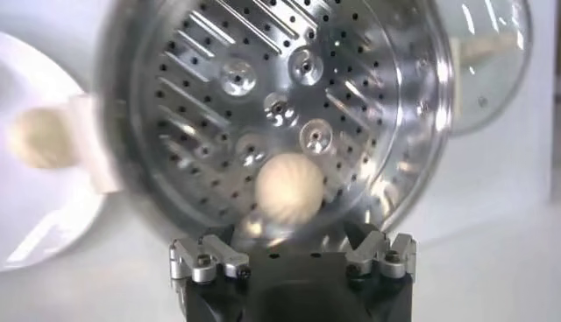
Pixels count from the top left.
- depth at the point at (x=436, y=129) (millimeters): 272
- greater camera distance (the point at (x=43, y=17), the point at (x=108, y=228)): point at (x=108, y=228)
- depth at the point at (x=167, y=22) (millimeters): 262
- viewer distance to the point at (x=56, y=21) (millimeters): 371
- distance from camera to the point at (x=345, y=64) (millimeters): 309
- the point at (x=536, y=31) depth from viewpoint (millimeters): 517
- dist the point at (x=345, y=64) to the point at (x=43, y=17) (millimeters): 387
